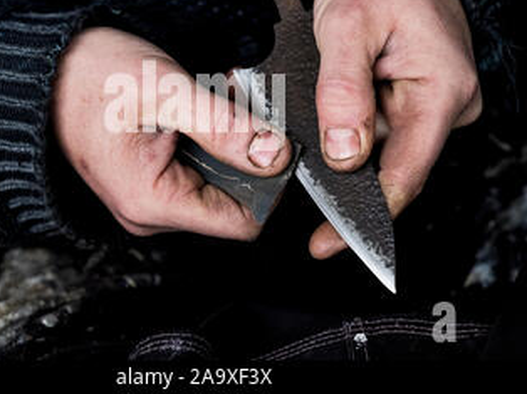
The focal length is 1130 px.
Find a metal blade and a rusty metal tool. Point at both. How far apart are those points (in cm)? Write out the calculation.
Metal blade: at (336, 188), depth ≈ 48.7 cm
Rusty metal tool: at (302, 129), depth ≈ 49.5 cm
Gap across the image ≈ 2.9 cm
Depth gap = 49.5 − 48.7 = 0.8 cm
Straight-line distance = √(gap across the image² + depth gap²) = √(2.9² + 0.8²) = 3.0 cm
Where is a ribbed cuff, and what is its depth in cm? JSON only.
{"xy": [24, 111], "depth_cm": 52.2}
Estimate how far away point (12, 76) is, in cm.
52.1
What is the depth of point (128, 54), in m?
0.521
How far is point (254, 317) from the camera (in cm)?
53.7
